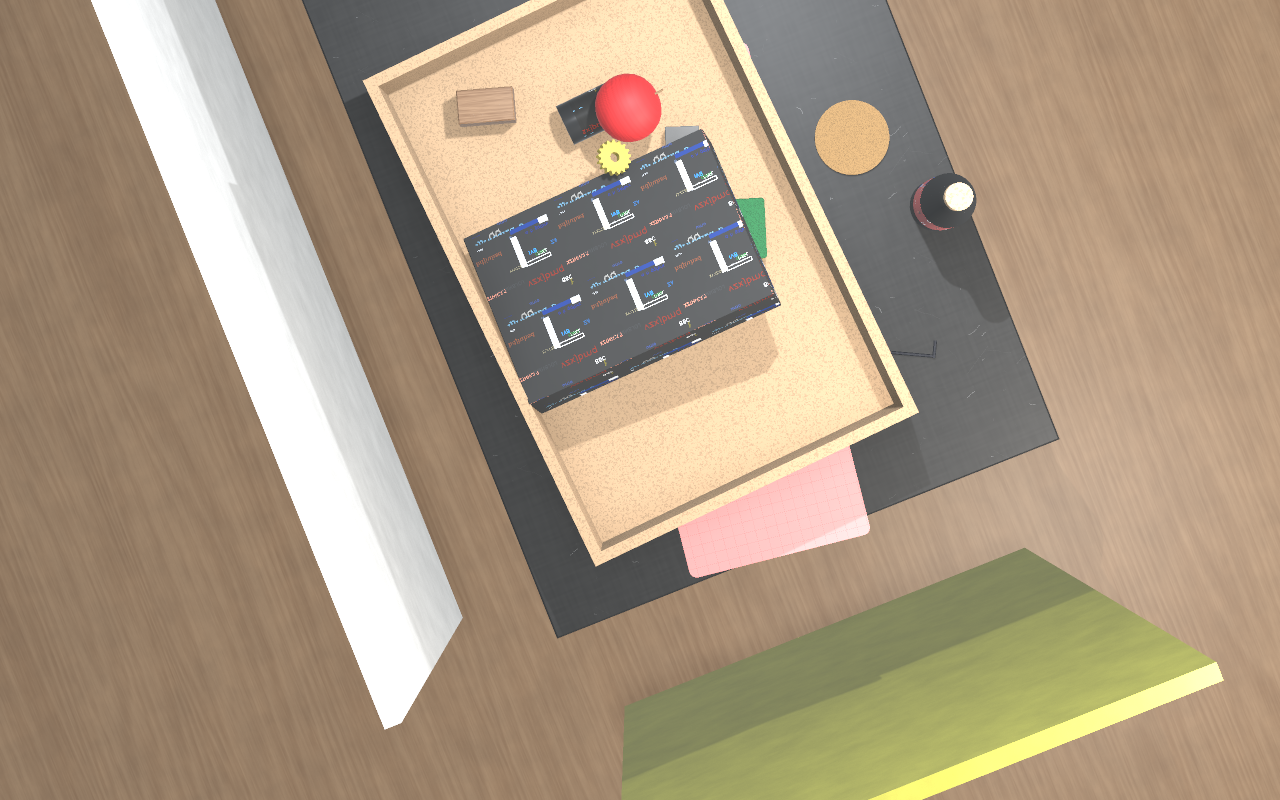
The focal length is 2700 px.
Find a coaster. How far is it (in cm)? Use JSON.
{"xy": [852, 137], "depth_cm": 311.5}
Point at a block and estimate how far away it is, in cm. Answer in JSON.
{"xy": [486, 106], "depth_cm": 306.8}
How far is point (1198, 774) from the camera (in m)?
4.071
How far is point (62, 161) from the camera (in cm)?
404.2
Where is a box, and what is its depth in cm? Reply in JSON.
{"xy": [621, 272], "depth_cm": 301.4}
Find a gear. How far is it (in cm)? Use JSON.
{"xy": [607, 160], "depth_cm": 302.0}
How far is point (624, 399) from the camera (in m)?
3.125
